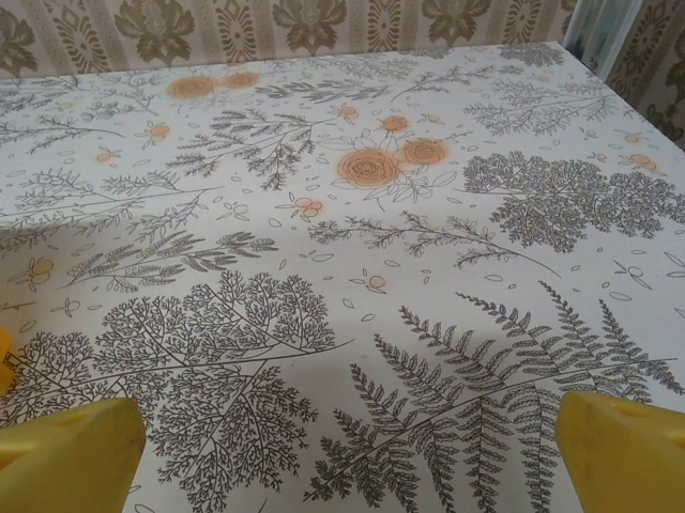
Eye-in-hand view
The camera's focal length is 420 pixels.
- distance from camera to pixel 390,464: 153 mm
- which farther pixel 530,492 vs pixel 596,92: pixel 596,92
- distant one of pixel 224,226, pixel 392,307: pixel 224,226
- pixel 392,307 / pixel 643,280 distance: 129 mm
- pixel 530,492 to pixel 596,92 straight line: 318 mm
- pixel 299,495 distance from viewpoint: 147 mm
